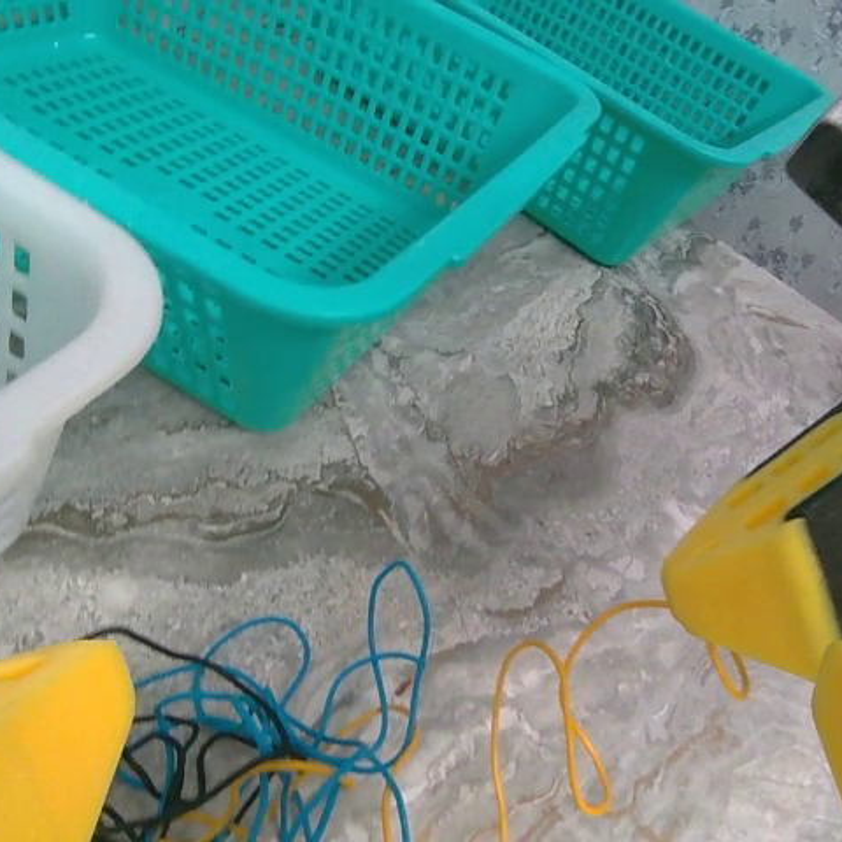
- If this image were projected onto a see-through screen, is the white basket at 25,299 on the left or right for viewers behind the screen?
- right
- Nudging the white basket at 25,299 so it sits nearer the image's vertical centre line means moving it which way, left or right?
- right
